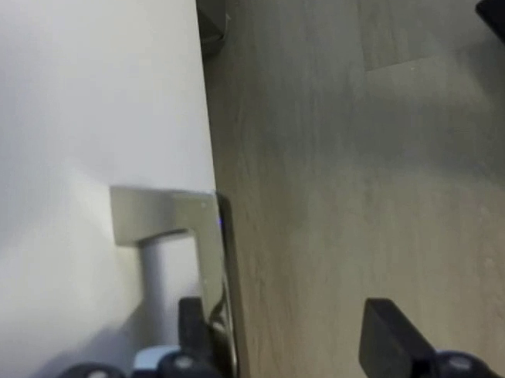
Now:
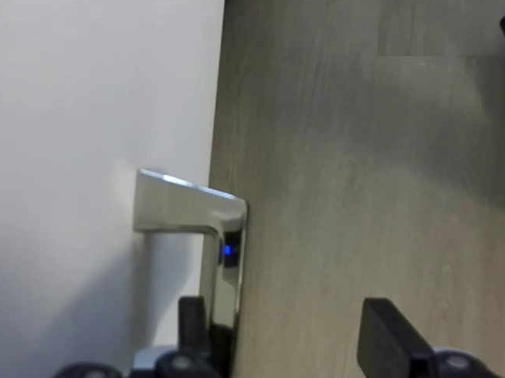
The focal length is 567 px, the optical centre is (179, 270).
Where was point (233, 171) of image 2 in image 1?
[252, 212]
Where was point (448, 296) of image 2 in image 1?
[497, 290]
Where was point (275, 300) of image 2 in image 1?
[319, 329]
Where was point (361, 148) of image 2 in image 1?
[371, 162]
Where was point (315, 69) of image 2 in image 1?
[309, 98]
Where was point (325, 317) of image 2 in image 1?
hidden
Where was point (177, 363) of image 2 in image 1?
on the gripper
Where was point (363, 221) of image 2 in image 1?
[389, 232]
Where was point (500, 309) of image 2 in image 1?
out of view
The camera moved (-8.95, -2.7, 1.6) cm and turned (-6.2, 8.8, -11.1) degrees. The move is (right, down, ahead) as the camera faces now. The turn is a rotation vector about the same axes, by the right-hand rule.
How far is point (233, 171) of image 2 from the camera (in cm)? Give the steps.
Match in image 1: (252, 212)
Lens distortion: small
Corrected for the turn = (252, 212) rotated by (6.2, -8.8, 11.1) degrees = (181, 157)
Parallax in x = 181 - 233 = -52 px
Pixels from centre = 181 - 179 = 2 px
Depth = (focal length * move right - pixels from centre * move ahead) / parallax = (567 * (-8.95) - 2 * 1.6) / (-52) = (-5074.65 - 3.2) / (-52) = -5077.85 / (-52) = 97.7 cm
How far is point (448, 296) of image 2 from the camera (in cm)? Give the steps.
Match in image 1: (497, 290)
Lens distortion: small
Corrected for the turn = (497, 290) rotated by (6.2, -8.8, 11.1) degrees = (387, 278)
Parallax in x = 387 - 448 = -61 px
Pixels from centre = 387 - 179 = 208 px
Depth = (focal length * move right - pixels from centre * move ahead) / parallax = (567 * (-8.95) - 208 * 1.6) / (-61) = (-5074.65 - 332.8) / (-61) = -5407.45 / (-61) = 88.6 cm
